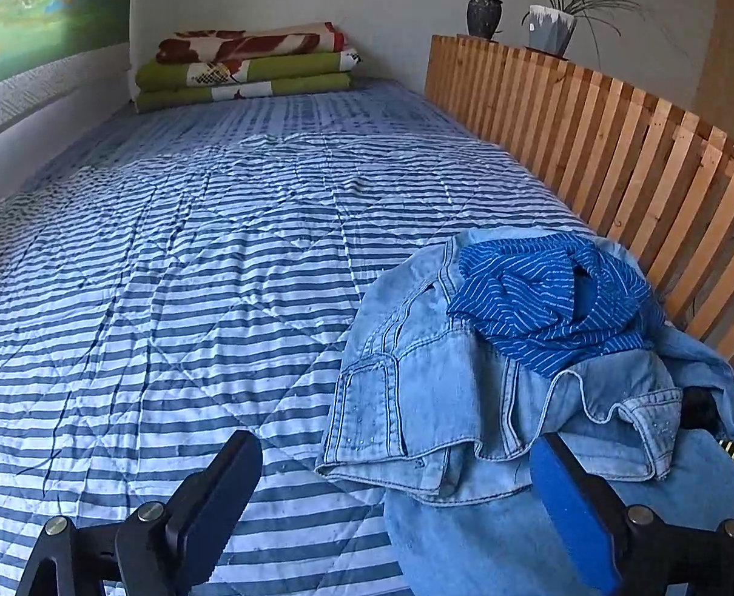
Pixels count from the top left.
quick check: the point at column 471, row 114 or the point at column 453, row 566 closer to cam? point at column 453, row 566
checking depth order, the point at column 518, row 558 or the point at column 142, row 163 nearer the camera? point at column 518, row 558
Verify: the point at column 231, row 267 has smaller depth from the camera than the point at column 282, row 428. No
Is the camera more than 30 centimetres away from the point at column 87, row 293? Yes
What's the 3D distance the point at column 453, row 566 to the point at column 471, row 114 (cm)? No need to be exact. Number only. 110
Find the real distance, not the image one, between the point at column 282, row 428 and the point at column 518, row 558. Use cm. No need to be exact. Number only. 19
